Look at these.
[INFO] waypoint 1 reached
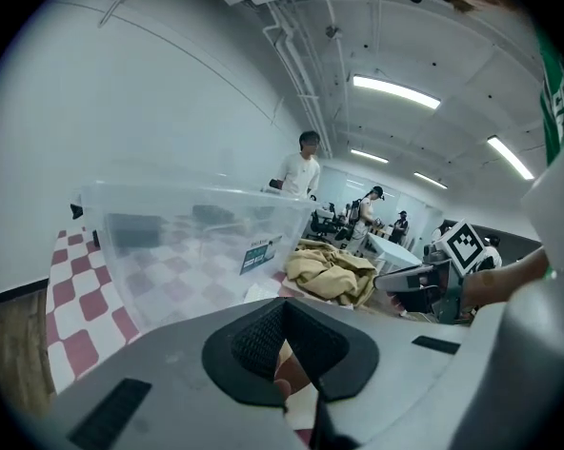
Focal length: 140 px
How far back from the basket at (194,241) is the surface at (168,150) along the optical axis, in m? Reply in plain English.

Relative to the camera, the surface at (168,150) is deeper than the basket at (194,241) by 0.89 m.

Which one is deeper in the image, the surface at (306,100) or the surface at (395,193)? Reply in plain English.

In terms of distance to the camera, between the surface at (395,193) and the surface at (306,100) the larger belongs to the surface at (395,193).

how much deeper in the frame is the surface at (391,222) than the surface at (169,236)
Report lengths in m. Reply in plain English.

Relative to the surface at (169,236), the surface at (391,222) is further back by 4.26 m.

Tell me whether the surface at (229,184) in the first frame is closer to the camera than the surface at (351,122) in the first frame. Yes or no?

yes

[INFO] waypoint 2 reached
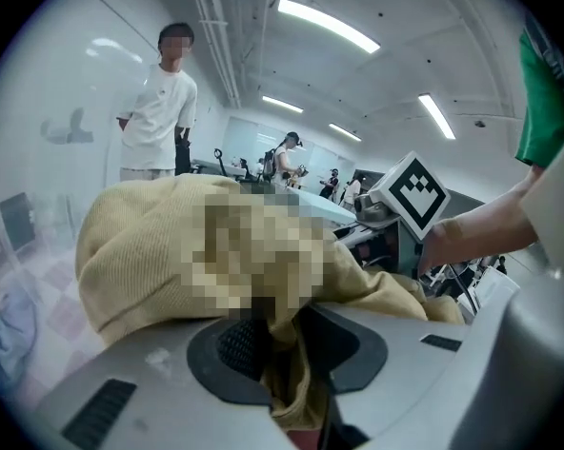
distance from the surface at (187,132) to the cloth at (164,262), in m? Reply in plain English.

A straight line from the surface at (187,132) to the cloth at (164,262) would be 2.72 m long.

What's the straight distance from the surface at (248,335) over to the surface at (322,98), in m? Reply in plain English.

The segment joining the surface at (248,335) and the surface at (322,98) has a length of 5.20 m.

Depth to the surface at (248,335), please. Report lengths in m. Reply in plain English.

The surface at (248,335) appears at a camera distance of 0.07 m.

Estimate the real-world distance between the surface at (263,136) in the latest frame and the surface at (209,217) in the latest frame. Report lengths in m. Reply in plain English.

The distance from the surface at (263,136) in the latest frame to the surface at (209,217) in the latest frame is 4.99 m.

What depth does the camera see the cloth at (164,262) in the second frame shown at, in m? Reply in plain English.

The distance from the camera to the cloth at (164,262) in the second frame shown comes out to 0.06 m.

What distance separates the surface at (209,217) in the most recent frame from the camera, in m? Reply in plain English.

The distance between the lens and the surface at (209,217) in the most recent frame is 0.08 m.

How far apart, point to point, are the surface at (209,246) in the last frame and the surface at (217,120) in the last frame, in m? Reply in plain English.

The segment joining the surface at (209,246) in the last frame and the surface at (217,120) in the last frame has a length of 4.56 m.

